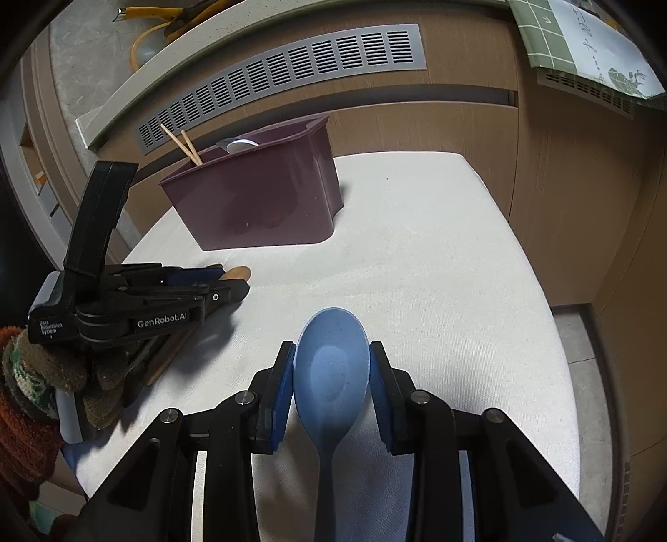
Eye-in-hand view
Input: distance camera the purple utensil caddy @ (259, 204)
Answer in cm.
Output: The z-distance from the camera to the purple utensil caddy @ (259, 204) is 22.2 centimetres.
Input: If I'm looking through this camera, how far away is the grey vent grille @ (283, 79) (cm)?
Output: The grey vent grille @ (283, 79) sits 30.6 centimetres from the camera.
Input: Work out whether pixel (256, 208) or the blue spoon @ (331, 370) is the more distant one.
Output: Of pixel (256, 208) and the blue spoon @ (331, 370), the one sitting further away is pixel (256, 208).
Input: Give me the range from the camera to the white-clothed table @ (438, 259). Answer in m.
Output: The white-clothed table @ (438, 259) sits 0.193 metres from the camera.
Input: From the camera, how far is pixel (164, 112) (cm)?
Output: Pixel (164, 112) sits 34.9 centimetres from the camera.
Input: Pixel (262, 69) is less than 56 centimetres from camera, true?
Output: yep
